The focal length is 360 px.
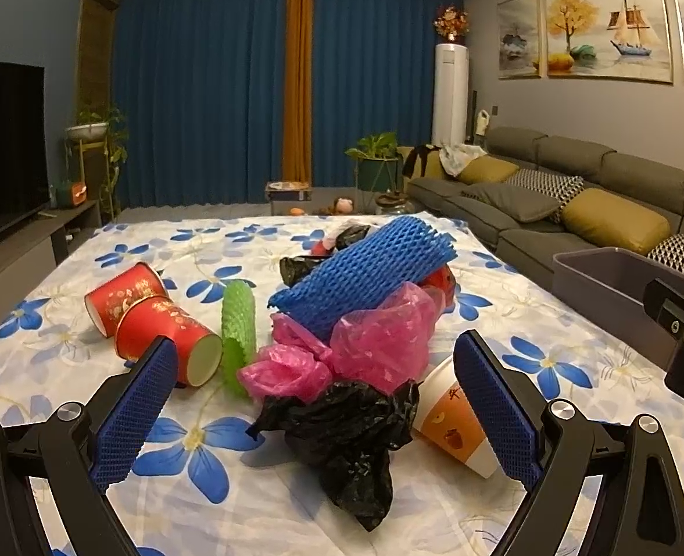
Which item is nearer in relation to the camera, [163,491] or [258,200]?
[163,491]

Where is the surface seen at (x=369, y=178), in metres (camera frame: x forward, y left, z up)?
(1.501, -0.125, 0.431)

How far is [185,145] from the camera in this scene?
283.9 cm

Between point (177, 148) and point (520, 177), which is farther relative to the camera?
point (177, 148)

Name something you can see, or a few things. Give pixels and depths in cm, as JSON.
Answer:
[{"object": "black bag", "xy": [350, 435], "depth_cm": 19.9}, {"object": "flowered bench", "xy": [217, 528], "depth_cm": 16.6}, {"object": "pink bag", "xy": [361, 343], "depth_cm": 26.1}]

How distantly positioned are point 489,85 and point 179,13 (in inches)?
118.49

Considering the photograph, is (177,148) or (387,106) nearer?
(177,148)

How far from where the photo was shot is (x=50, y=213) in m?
1.460

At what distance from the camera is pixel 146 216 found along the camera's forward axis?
8.938ft

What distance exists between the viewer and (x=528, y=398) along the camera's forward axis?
0.255 ft

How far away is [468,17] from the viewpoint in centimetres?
280.9

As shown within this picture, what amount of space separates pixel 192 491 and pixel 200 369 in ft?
0.365

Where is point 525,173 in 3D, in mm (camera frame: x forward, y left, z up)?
(2111, -1261, 679)

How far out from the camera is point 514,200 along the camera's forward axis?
1.854 metres

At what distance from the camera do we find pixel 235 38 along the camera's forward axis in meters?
2.542

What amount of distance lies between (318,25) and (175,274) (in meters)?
3.188

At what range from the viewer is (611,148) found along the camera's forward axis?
168.7 centimetres

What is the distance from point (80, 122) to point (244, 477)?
8.268 feet
